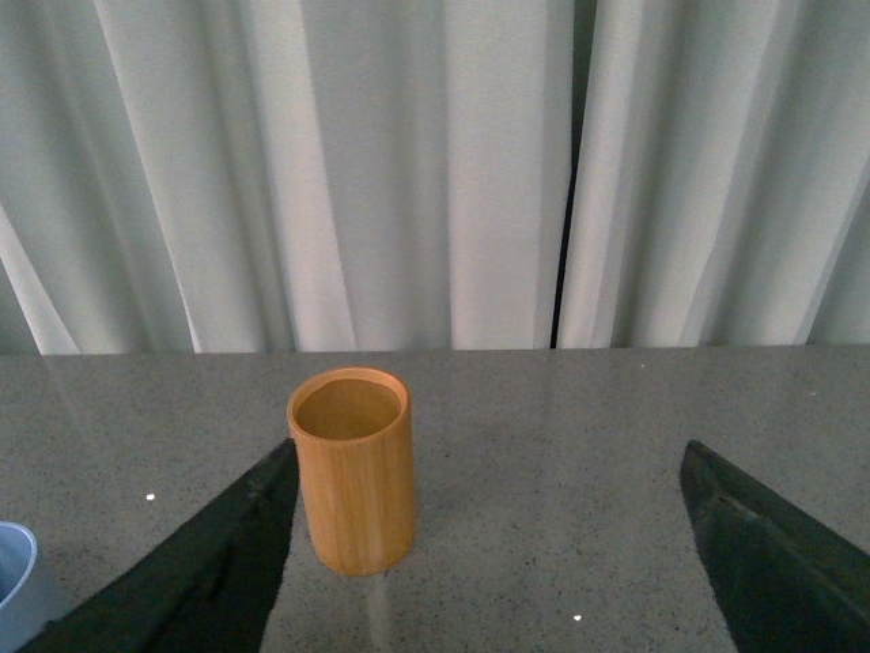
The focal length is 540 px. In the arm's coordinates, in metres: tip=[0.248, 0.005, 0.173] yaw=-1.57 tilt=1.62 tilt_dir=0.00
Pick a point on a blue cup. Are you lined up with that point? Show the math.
Blue cup: pixel (31, 597)
Where the gripper would land, going straight down: below the image
Gap right in the image ≈ -0.226 m
Gap up in the image ≈ 0.108 m
Image right, in the arm's axes = (cos(yaw), sin(yaw)) = (cos(-1.57), sin(-1.57)) = (0.001, -1.000)
Image up, in the arm's axes = (-sin(yaw), cos(yaw)) = (1.000, 0.001)
Move = gap right * image right + gap up * image up = -0.226 * (0.001, -1.000) + 0.108 * (1.000, 0.001) = (0.108, 0.226) m
New position = tip + move = (0.248, 0.005) + (0.108, 0.226) = (0.356, 0.231) m
Distance to move = sqrt(0.108^2 + 0.226^2) = 0.250 m
Lined up (within 0.02 m)? 0.250 >= 0.02, so no
